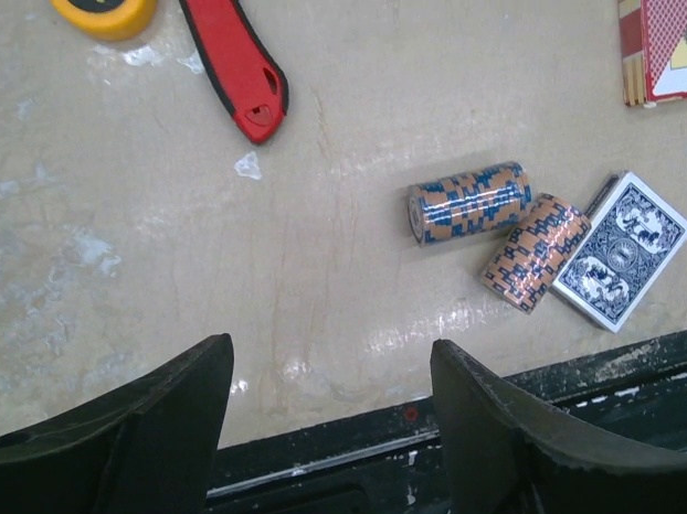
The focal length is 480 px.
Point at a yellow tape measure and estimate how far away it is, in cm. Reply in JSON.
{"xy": [99, 24], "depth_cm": 25.9}
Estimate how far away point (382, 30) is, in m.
0.296
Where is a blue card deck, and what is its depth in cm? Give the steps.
Position in the image: (640, 232)
Opposite edges: (575, 305), (657, 197)
Size in the image = √((657 − 575)² + (305 − 197)²) = 136 px
Physical size ≈ 9.0 cm
Depth = focal length × physical size / size in the image = 480 × 9.0 / 136 = 31.8 cm
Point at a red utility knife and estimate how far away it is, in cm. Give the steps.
Position in the image: (246, 76)
Opposite edges: (210, 78), (262, 46)
Size in the image = √((262 − 210)² + (78 − 46)²) = 61 px
Physical size ≈ 3.5 cm
Depth = focal length × physical size / size in the image = 480 × 3.5 / 61 = 27.5 cm
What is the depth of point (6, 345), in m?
0.296
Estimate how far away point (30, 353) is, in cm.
29.9
